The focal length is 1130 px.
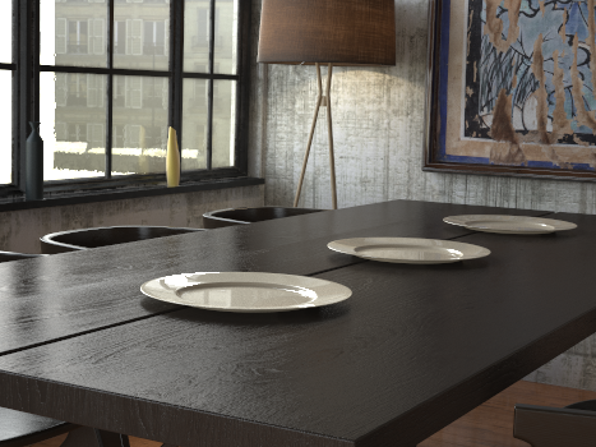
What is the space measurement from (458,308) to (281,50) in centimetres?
329

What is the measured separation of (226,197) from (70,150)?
1281mm

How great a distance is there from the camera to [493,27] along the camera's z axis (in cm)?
602

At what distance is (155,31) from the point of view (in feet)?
19.6

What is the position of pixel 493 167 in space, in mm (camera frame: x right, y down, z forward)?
(1034, -295, 6009)

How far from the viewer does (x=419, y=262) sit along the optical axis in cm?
350

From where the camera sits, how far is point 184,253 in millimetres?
3573

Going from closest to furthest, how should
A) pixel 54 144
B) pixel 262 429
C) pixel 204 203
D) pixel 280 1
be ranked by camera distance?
1. pixel 262 429
2. pixel 54 144
3. pixel 280 1
4. pixel 204 203

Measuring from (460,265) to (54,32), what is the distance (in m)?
2.64

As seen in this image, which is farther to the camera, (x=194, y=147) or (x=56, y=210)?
(x=194, y=147)

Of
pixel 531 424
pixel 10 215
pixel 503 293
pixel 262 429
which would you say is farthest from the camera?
pixel 10 215

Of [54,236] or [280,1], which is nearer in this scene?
[54,236]

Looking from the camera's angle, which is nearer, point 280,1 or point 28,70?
point 28,70

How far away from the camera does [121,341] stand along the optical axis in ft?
7.56

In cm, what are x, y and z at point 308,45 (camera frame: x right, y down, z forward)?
(5, -91, 578)

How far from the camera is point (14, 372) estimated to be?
6.67 ft

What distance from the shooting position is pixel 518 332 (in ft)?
8.27

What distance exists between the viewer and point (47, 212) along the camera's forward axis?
5217 mm

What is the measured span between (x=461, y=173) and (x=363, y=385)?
4207 mm

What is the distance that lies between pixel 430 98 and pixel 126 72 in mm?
1641

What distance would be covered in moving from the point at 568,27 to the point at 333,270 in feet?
9.83

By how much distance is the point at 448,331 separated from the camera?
2.51 metres

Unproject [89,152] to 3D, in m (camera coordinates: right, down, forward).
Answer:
(-1.03, -0.35, 5.60)
